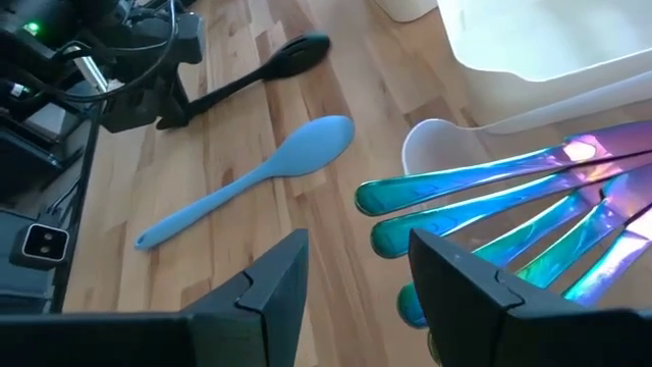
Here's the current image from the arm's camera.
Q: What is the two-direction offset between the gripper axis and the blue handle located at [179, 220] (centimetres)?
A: 17.7 centimetres left, 10.7 centimetres down
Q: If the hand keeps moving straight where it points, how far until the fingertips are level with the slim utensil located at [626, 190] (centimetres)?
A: 6.4 centimetres
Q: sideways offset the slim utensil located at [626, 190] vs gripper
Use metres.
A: 0.144 metres right
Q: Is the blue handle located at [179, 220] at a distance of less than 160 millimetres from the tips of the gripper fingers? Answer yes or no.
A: no
